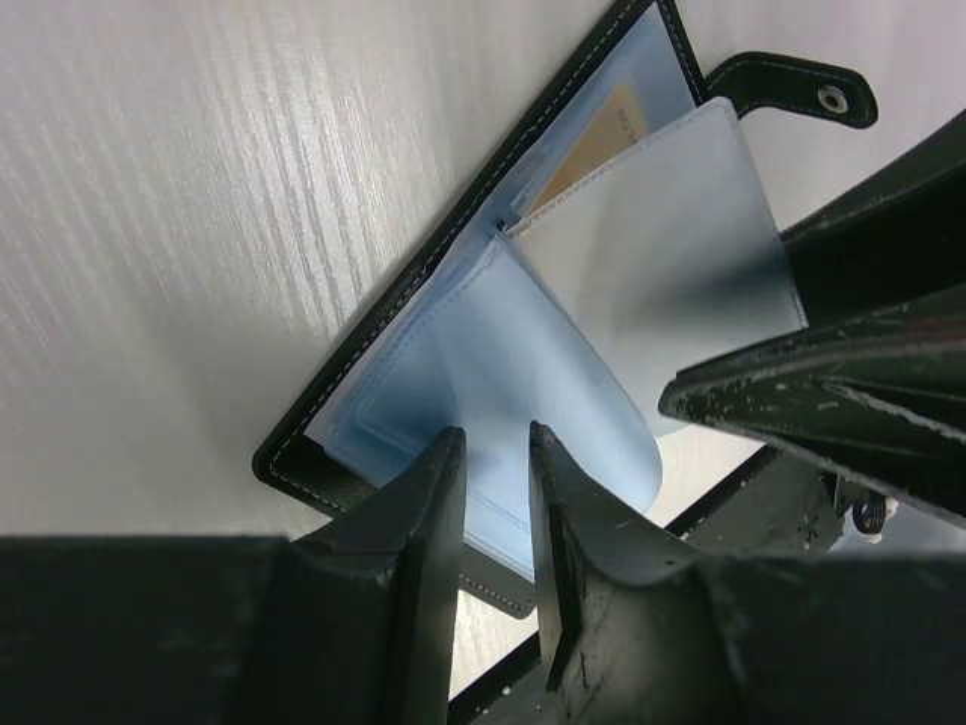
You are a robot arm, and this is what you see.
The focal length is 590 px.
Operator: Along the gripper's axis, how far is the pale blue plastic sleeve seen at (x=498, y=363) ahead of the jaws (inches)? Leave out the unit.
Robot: 0.5
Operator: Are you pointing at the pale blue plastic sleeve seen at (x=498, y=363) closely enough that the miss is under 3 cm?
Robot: yes
